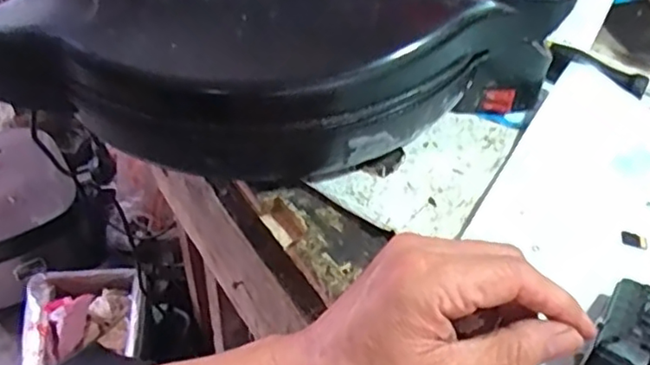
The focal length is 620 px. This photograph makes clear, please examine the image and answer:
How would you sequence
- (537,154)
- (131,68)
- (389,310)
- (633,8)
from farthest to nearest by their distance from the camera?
(633,8)
(537,154)
(131,68)
(389,310)

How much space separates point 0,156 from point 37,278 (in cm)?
28.3

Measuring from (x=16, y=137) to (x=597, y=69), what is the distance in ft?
3.60

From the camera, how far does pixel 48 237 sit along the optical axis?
3.695 ft

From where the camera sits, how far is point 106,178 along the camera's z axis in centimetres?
72.5

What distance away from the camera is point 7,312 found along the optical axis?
1.15m

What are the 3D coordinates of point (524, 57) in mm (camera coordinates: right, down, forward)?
(138, -87, 413)

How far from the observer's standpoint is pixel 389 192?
1.304 ft

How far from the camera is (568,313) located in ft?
0.87

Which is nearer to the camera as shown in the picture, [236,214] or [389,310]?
[389,310]

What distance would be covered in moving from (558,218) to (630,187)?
64 millimetres

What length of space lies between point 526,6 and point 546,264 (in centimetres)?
15.8

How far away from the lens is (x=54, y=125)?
4.203 feet

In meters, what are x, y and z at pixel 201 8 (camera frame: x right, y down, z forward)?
(-0.073, -0.104, 0.365)

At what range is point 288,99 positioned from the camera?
337 mm

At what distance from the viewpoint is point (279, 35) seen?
0.35m

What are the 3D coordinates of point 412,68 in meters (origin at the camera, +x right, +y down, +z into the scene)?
(0.052, -0.067, 0.355)

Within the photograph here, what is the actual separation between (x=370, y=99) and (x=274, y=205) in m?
0.10

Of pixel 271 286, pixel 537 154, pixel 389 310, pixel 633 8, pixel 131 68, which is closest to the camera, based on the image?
pixel 389 310

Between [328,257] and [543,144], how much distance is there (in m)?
0.17

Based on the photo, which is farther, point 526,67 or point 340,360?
point 526,67

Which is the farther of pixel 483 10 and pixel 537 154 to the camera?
pixel 537 154

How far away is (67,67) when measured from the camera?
0.38 meters
